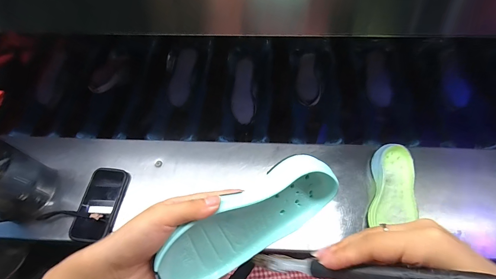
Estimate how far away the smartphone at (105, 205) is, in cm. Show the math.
Opposite edges: (115, 168), (85, 242)
Actual size across the line of sight ≈ 17.2 cm
Size in the image = √((115 − 85)² + (242 − 168)²) = 80 px
Focal length ≈ 260 px
Distance = focal length × actual size / size in the image = 260 × 17.2 / 80 = 55.9 cm
